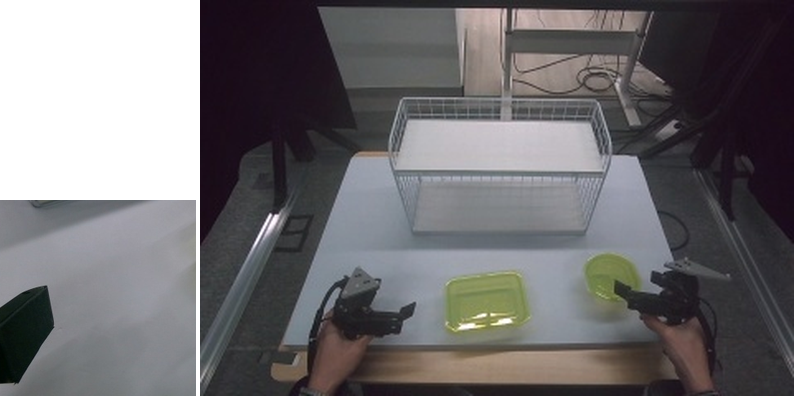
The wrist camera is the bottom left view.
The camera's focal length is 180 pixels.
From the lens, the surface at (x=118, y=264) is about 16.5 centimeters away.
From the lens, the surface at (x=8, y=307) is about 7.5 centimeters away.
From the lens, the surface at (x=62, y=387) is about 11.4 centimeters away.
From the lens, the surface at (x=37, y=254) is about 17.1 centimeters away.
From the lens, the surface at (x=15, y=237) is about 18.2 centimeters away.
